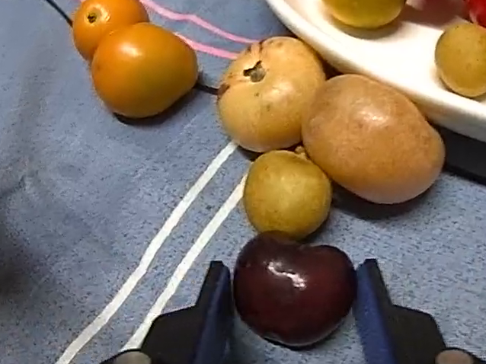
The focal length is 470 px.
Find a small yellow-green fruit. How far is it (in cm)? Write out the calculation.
Position in the image: (286, 193)
Edge pixels: (243, 191), (332, 199)
Size in the image = √((332 - 243)² + (199 - 191)²) = 89 px
Actual size ≈ 2.7 cm
Depth = focal length × actual size / size in the image = 470 × 2.7 / 89 = 14.3 cm
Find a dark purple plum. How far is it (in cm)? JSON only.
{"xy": [294, 289], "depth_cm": 11.1}
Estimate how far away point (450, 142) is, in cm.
16.5
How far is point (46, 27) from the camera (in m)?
0.226
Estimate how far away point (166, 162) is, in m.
0.170
